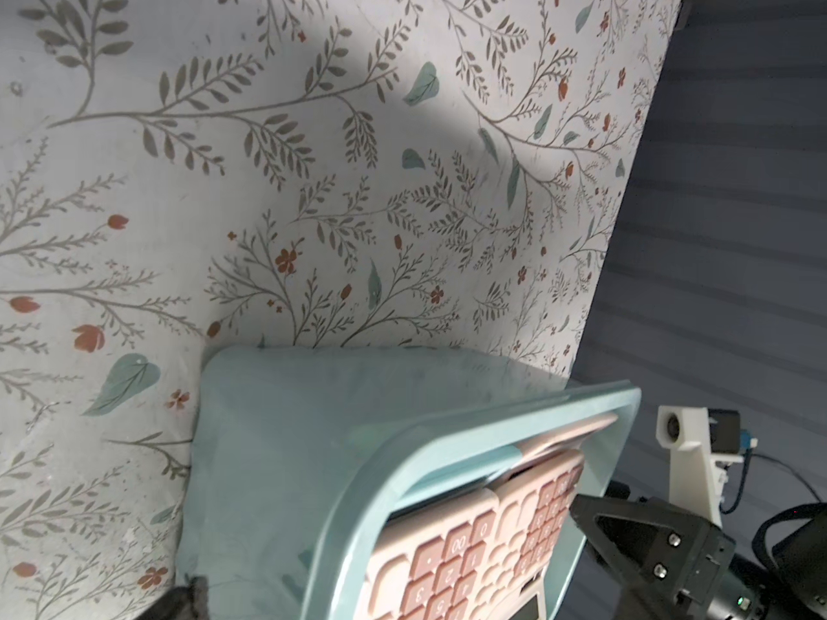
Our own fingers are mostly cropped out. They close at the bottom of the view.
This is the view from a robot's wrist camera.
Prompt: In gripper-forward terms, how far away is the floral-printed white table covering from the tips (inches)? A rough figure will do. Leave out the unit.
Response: 6

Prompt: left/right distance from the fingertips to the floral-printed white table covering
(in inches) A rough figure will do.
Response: left 3

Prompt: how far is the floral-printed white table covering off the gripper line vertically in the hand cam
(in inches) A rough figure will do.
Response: up 3

